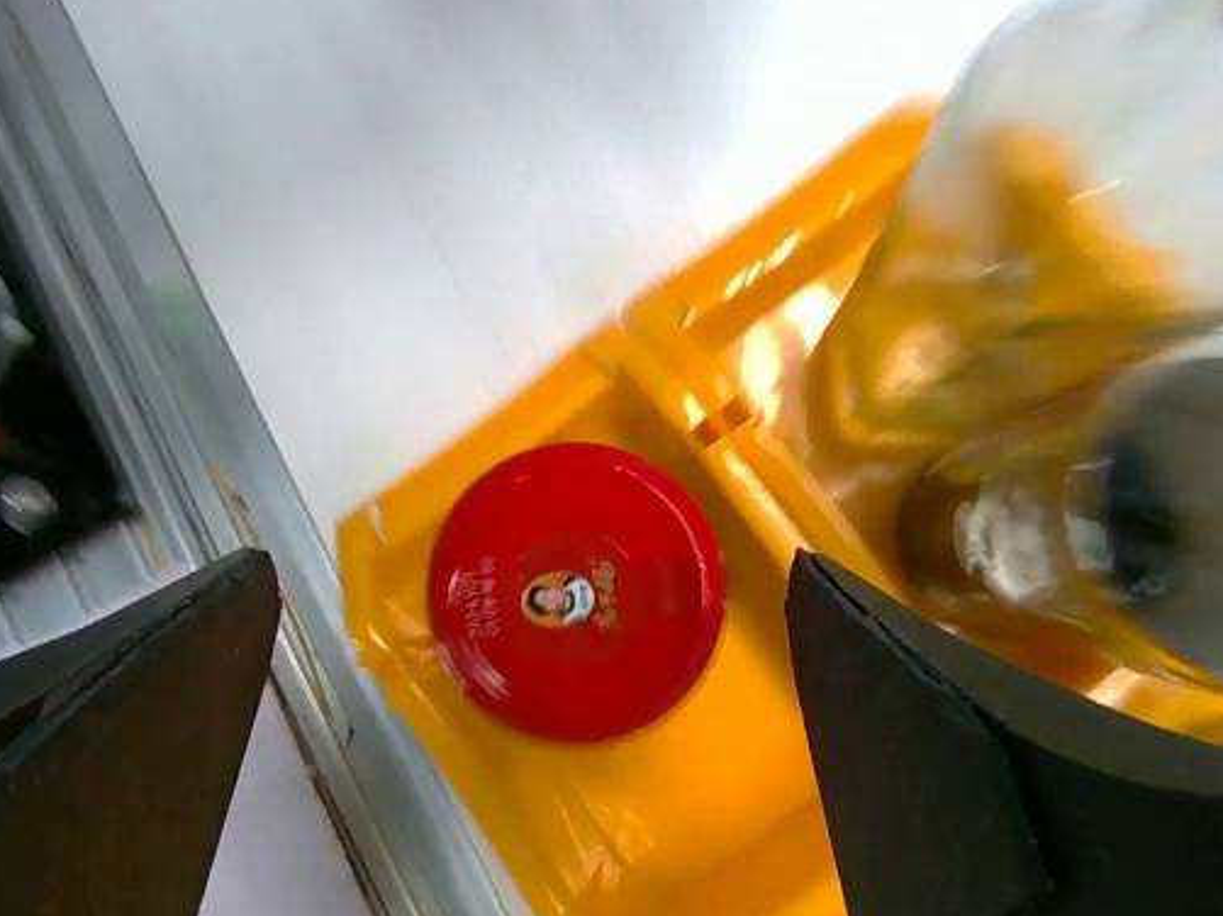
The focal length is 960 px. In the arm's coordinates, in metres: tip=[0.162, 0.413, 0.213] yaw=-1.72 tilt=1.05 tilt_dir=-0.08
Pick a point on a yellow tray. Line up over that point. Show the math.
Yellow tray: pixel (663, 849)
Where the gripper would land: (574, 586)
Gap right in the image ≈ 0.013 m
Gap up in the image ≈ -0.083 m
Image right, in the arm's axes = (cos(yaw), sin(yaw)) = (cos(-1.72), sin(-1.72)) = (-0.149, -0.989)
Image up, in the arm's axes = (-sin(yaw), cos(yaw)) = (0.989, -0.149)
Move = gap right × image right + gap up × image up = 0.013 × (-0.149, -0.989) + (-0.083) × (0.989, -0.149) = (-0.084, 0.000) m
New position = tip + move = (0.162, 0.413) + (-0.084, 0.000) = (0.078, 0.413) m
Length of the move = √((-0.084)² + 0.000²) = 0.084 m
Lined up before moving (within 0.02 m)? 0.084 ≥ 0.02, so no
